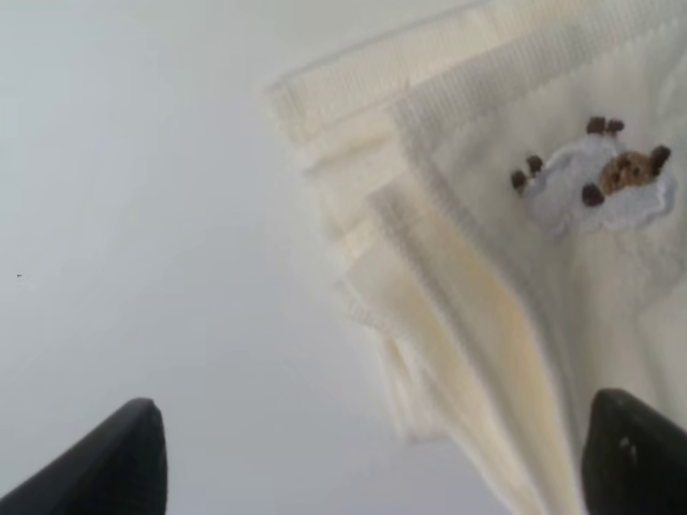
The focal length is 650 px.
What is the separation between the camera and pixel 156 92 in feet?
0.675

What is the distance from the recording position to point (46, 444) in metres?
0.259

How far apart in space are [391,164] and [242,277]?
2.62 inches

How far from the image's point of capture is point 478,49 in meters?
0.193

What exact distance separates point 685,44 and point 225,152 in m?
0.140

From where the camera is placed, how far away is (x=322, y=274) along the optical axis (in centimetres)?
22.7

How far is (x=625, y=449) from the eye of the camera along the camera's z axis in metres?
0.097

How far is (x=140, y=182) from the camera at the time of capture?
0.715 feet

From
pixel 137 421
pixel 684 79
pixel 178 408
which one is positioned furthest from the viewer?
pixel 178 408

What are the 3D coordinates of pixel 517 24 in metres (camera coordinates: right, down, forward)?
(0.050, -0.066, 0.190)

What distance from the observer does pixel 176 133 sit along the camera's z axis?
0.693 feet

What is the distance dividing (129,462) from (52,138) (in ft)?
0.487

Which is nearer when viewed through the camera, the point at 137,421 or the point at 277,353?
the point at 137,421

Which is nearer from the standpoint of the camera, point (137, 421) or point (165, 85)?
point (137, 421)

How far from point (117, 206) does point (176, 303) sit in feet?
0.131

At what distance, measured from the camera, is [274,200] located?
0.717ft

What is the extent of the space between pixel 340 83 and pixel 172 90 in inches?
2.08

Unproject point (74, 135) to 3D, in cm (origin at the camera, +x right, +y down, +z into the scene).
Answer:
(-8.6, -3.8, 21.1)

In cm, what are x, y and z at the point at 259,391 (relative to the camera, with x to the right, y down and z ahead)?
(-3.2, 5.2, 24.8)

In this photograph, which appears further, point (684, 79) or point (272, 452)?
point (272, 452)

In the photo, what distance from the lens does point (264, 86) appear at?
0.203m

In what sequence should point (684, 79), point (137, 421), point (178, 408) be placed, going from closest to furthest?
point (137, 421) → point (684, 79) → point (178, 408)

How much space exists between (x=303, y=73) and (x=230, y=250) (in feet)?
0.215
